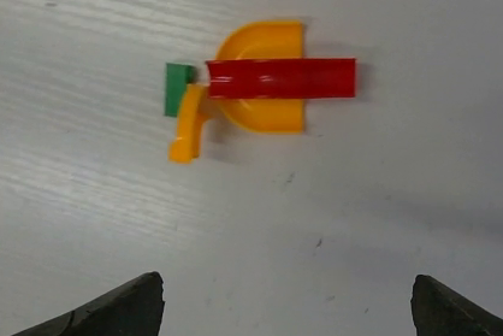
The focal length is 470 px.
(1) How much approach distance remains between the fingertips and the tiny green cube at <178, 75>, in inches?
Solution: 4.1 inches.
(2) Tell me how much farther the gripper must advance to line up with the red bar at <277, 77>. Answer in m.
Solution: 0.087 metres.
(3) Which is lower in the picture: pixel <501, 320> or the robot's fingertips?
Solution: Pixel <501, 320>.
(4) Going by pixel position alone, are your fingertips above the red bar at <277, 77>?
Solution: No.
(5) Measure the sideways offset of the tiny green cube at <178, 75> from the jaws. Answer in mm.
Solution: 50 millimetres left.
